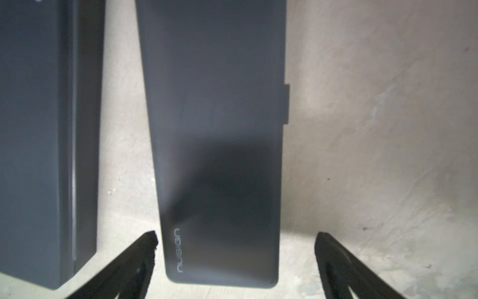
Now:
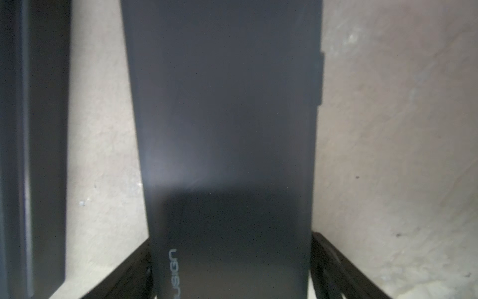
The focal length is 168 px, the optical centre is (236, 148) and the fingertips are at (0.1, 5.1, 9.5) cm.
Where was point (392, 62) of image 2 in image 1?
[356, 85]
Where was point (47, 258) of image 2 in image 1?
[85, 232]
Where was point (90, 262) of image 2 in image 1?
[115, 239]
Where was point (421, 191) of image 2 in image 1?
[384, 192]
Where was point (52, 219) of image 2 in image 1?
[89, 203]
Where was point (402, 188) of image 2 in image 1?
[367, 189]
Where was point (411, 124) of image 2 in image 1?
[374, 136]
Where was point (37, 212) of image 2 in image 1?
[80, 198]
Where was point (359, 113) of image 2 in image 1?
[329, 127]
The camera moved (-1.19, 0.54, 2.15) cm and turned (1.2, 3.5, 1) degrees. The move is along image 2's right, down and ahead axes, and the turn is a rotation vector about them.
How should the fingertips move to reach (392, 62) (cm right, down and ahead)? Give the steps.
In image 1: (356, 85)
Lens distortion: small
With the camera's turn undone = (356, 85) rotated by (-1.2, -3.5, -1) degrees = (339, 89)
Shift in x = 339 − 392 = -53 px
Pixels from centre = 339 − 236 = 103 px
Depth = (focal length × move right − pixels from centre × move ahead) ÷ shift = (168 × (-1.19) − 103 × 2.15) ÷ (-53) = (-199.92 − 221.45) ÷ (-53) = -421.37 ÷ (-53) = 8.0 cm
Right of the camera ≈ 7.5 cm
Down from the camera ≈ -3.8 cm
Offset = (right, down, depth) − fingertips = (7.5, -3.8, 8.0) − (0.1, 5.1, 9.5) = (7.4, -8.9, -1.5) cm
Is that point where the fingertips would close? no
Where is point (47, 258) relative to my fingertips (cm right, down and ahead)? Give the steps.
In image 1: (85, 232)
Lens distortion: small
With the camera's turn undone = (85, 232) rotated by (-1.2, -3.5, -1) degrees = (65, 245)
Shift in x = 65 − 47 = 18 px
Pixels from centre = 65 − 236 = -171 px
Depth = (focal length × move right − pixels from centre × move ahead) ÷ shift = (168 × (-1.19) − (-171) × 2.15) ÷ 18 = (-199.92 − (-367.65)) ÷ 18 = 167.73 ÷ 18 = 9.3 cm
Right of the camera ≈ -10.5 cm
Down from the camera ≈ 5.7 cm
Offset = (right, down, depth) − fingertips = (-10.5, 5.7, 9.3) − (0.1, 5.1, 9.5) = (-10.6, 0.6, -0.2) cm
Is that point where the fingertips would close? no
